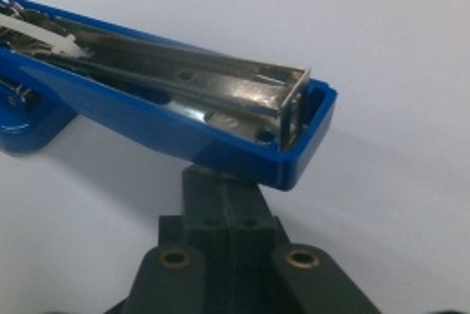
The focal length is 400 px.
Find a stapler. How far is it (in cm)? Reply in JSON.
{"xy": [13, 64], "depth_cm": 11.8}
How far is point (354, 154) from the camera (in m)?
0.137
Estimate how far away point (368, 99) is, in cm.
15.1
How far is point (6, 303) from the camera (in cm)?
11.0
